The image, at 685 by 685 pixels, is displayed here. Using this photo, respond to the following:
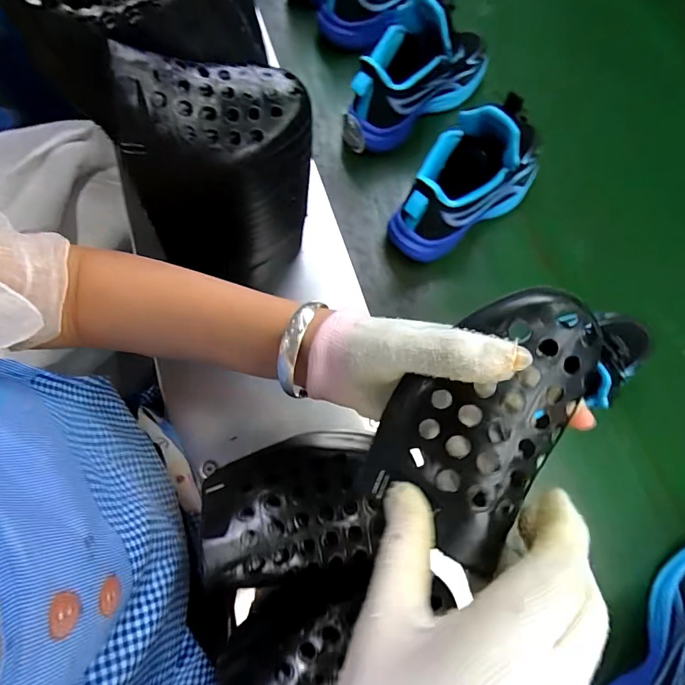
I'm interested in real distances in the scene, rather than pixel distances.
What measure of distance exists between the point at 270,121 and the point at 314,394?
21.3 cm

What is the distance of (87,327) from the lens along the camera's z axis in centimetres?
30.9

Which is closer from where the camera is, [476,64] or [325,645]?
[325,645]

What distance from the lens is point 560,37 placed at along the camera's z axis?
90.4 centimetres

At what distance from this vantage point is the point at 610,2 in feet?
2.878

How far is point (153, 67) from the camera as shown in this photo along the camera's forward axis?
29.9 centimetres

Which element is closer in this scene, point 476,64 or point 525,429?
point 525,429

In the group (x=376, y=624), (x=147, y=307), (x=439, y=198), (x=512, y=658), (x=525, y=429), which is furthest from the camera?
(x=439, y=198)

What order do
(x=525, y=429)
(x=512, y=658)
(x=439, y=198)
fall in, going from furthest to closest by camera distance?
(x=439, y=198)
(x=525, y=429)
(x=512, y=658)

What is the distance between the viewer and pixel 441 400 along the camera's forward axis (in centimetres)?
21.1

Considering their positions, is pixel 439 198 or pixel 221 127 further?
pixel 439 198

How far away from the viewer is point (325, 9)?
2.031ft

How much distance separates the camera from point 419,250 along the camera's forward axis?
51.7 centimetres

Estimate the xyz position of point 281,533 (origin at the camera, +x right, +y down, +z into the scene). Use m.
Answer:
(-0.038, 0.119, 0.271)

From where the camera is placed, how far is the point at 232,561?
0.256 m

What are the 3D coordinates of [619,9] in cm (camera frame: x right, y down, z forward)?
(55.1, -66.3, 86.5)

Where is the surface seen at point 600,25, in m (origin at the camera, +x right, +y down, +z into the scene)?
(0.524, -0.645, 0.884)

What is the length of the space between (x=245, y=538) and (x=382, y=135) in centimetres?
50.9

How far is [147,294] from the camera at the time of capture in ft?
1.005

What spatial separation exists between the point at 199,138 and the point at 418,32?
0.375m

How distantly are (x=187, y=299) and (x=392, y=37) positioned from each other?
0.453m

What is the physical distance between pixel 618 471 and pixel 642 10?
0.878 meters

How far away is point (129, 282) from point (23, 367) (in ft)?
0.275
